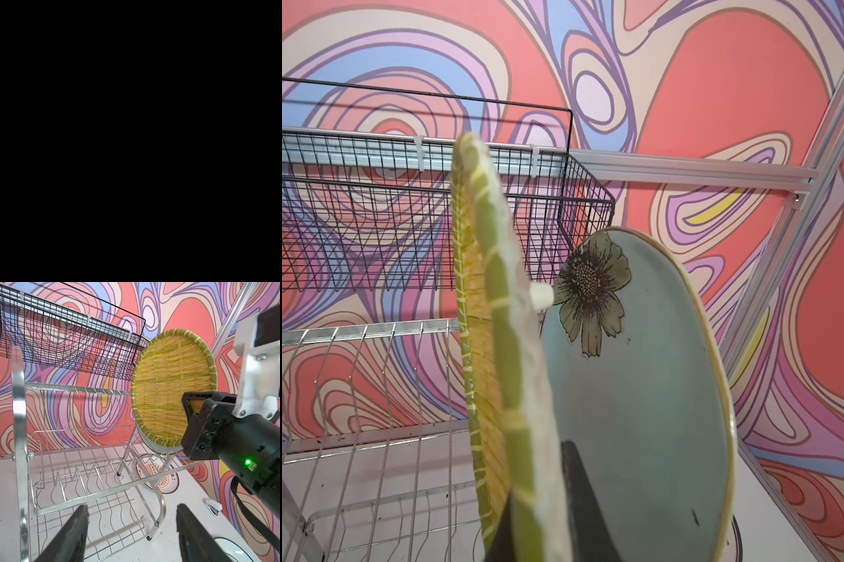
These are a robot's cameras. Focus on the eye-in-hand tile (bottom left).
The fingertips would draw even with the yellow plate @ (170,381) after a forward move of 8.6 in.
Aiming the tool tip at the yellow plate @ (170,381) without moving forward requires 2.7 in right and 0.9 in up.
